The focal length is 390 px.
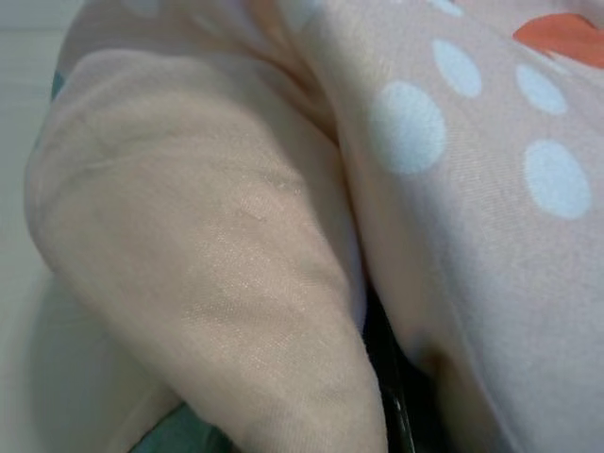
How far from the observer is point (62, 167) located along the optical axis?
82 mm

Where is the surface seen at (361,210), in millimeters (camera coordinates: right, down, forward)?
(10, -3, 70)

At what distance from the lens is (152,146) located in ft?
0.252

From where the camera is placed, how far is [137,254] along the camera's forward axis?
66 mm

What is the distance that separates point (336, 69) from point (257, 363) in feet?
0.160

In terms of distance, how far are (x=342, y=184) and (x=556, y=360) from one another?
45 millimetres

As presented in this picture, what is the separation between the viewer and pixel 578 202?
5.8cm

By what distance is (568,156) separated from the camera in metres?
0.060

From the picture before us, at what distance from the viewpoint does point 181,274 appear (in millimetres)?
63

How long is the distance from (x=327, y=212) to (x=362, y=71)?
25mm

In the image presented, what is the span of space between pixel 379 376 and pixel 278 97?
0.188ft

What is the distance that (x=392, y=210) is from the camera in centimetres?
6.1

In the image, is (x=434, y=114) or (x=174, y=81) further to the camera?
(x=174, y=81)

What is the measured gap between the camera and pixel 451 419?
0.062 meters

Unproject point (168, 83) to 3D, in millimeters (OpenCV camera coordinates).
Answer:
(-30, -31, 85)

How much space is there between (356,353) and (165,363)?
0.098 feet

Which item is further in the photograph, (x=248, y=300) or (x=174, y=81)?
(x=174, y=81)

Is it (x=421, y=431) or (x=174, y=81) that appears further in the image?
(x=174, y=81)

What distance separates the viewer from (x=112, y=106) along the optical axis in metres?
0.084

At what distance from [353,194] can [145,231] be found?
0.124 ft

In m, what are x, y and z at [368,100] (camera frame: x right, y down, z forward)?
(0.010, -0.020, 0.060)
